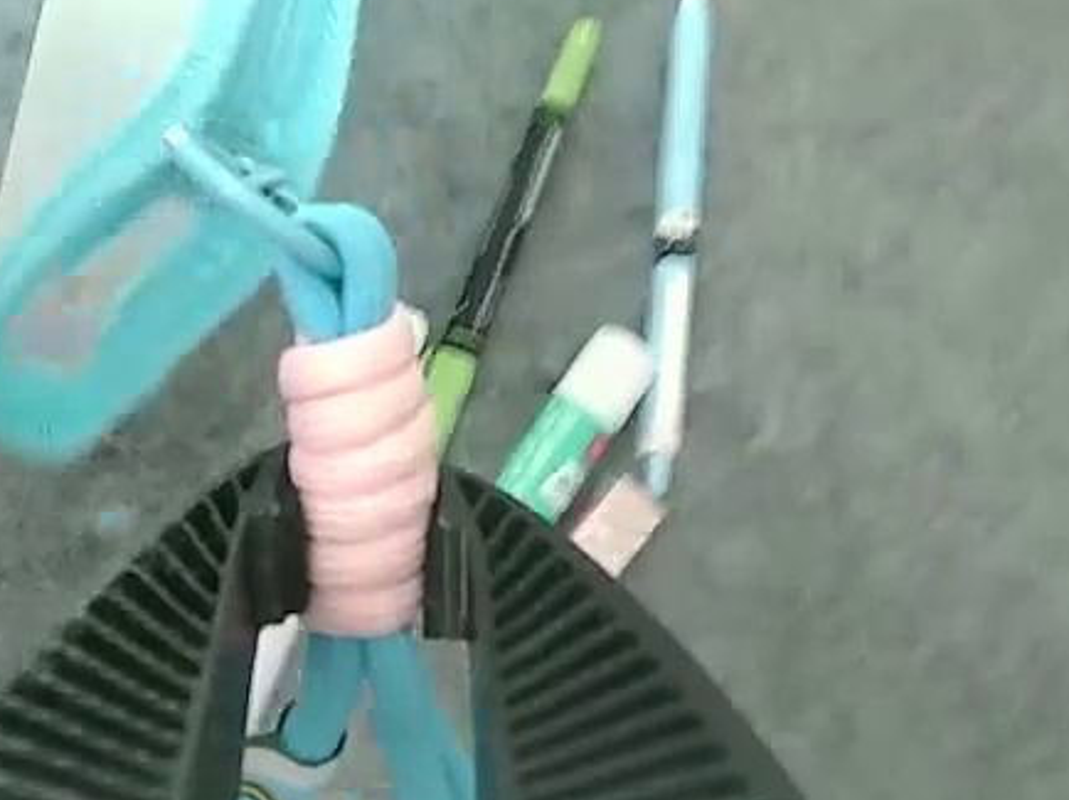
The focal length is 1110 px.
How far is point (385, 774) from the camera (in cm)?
28.5
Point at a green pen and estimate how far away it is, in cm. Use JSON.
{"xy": [513, 230], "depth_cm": 30.4}
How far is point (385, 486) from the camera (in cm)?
12.8
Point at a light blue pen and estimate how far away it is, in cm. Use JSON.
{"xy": [681, 217], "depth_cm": 31.1}
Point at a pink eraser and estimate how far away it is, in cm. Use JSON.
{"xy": [614, 523], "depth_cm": 29.0}
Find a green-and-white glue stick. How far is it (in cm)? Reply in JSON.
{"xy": [565, 427], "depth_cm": 29.0}
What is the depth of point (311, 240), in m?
0.130
